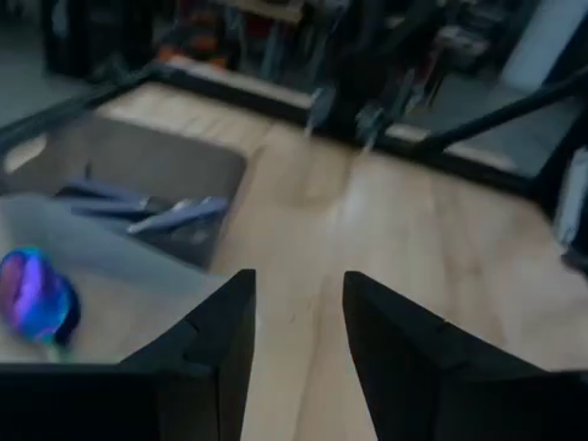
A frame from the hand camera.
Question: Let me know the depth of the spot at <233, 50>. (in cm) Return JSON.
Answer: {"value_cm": 279.2}

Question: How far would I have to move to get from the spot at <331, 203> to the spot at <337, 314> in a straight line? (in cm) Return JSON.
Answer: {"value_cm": 19.5}

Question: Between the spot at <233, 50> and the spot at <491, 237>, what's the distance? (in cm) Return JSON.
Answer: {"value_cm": 263.1}

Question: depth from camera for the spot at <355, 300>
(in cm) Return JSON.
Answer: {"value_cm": 9.4}

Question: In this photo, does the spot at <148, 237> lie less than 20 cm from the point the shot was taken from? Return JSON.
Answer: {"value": false}

